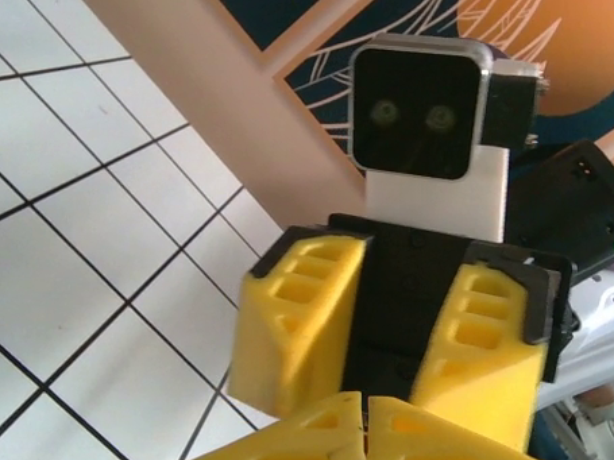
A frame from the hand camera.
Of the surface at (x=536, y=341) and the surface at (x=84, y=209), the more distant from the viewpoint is the surface at (x=84, y=209).
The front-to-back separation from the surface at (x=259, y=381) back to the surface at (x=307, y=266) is 2.8 cm.
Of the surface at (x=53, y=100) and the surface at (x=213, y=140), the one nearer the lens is the surface at (x=53, y=100).
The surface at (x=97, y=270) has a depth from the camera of 41.3 cm.
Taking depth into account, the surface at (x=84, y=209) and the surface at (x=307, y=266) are 34.1 cm apart.
